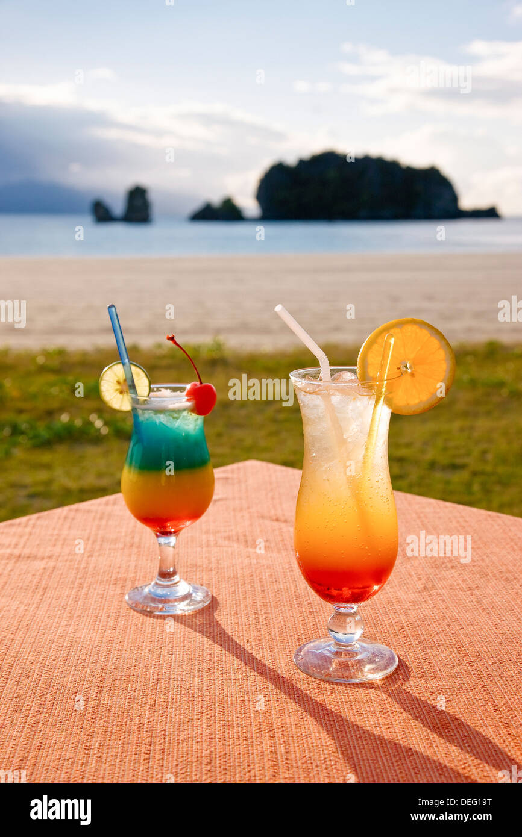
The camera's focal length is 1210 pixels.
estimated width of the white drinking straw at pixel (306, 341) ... 0.6 centimeters.
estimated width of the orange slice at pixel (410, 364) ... 6.2 centimeters.
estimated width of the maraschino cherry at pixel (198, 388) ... 2.0 centimeters.
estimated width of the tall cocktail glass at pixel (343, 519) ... 6.5 centimeters.
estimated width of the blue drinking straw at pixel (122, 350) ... 0.6 centimeters.
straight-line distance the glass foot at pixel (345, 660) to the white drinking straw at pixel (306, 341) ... 20.7 centimeters.
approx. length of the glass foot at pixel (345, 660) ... 6.6 centimeters.
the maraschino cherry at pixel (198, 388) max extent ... 6.3 centimeters.
